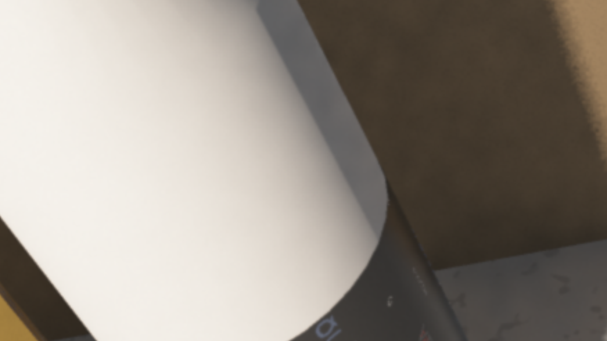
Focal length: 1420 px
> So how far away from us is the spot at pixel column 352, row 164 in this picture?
344 millimetres
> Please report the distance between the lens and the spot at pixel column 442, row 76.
485 millimetres
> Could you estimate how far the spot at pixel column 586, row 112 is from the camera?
490 millimetres
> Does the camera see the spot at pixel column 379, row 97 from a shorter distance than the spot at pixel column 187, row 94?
no
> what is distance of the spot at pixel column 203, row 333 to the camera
336 millimetres
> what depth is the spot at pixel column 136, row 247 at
316 millimetres
